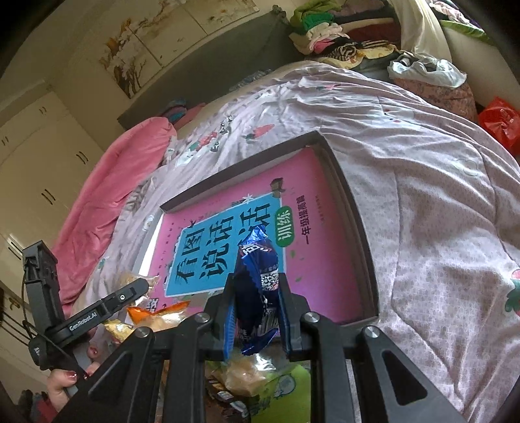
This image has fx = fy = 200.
The distance from the camera to the pink blanket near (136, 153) is 73.7 centimeters.
As the crow flies, the pink blanket near (136, 153) to the dark blue snack packet near (255, 275) is 92.0 centimeters.
A gripper closing on the dark blue snack packet needs an opening of about 2.1 centimeters.
